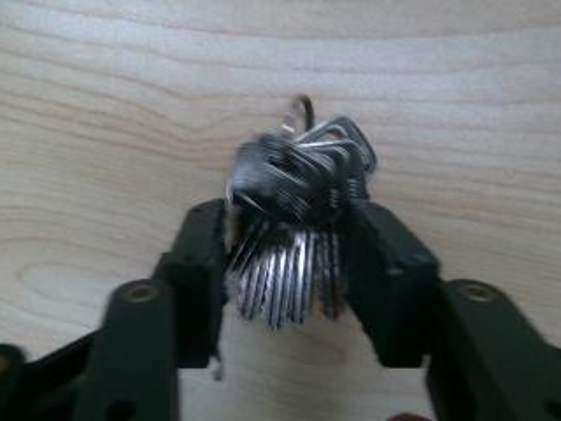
What distance separates the wooden counter at 42,113 from the camera, in inches? 4 in.
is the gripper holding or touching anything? yes, a bunch of keys
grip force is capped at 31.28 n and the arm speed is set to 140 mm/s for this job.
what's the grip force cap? the grip force is capped at 31.28 n.
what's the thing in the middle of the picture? it's a bunch of silver metal keys on a ring.
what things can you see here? keys on a ring, black gripper fingers, wooden surface
Please compare the point at 104,39 and the point at 195,311 and say which is nearer to the camera. The point at 195,311.
